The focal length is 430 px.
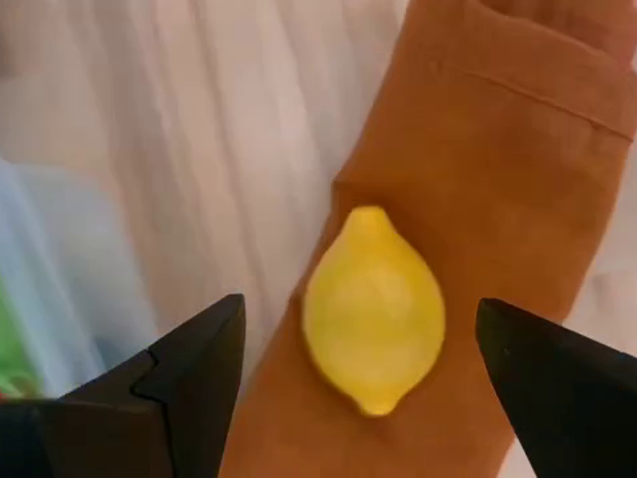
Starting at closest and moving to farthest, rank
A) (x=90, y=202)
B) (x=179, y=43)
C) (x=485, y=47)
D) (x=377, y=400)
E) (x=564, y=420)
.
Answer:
1. (x=564, y=420)
2. (x=485, y=47)
3. (x=377, y=400)
4. (x=179, y=43)
5. (x=90, y=202)

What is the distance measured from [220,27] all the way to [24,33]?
0.085 metres

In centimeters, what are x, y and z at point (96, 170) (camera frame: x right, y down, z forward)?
(-9.2, -2.8, 17.7)

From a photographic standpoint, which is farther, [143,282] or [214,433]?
[143,282]

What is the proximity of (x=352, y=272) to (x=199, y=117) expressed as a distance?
0.280ft

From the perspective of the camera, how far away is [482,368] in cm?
14.2

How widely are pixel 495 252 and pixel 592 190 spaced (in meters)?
0.031

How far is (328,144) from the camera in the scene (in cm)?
15.4

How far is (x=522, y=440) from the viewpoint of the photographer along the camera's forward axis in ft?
0.292

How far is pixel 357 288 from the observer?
127 millimetres

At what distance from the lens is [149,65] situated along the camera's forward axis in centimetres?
16.2

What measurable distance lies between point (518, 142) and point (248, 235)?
0.327 ft

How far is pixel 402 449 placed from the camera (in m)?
0.141

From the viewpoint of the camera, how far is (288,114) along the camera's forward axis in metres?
0.155

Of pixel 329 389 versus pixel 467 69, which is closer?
pixel 467 69

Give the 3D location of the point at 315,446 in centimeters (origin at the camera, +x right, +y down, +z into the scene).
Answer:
(-0.1, 6.7, 13.8)

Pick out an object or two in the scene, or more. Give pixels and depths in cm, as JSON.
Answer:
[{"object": "orange cloth", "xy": [506, 146], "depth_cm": 11.5}, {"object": "yellow lemon", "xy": [373, 312], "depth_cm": 12.5}]

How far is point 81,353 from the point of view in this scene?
4.56 inches
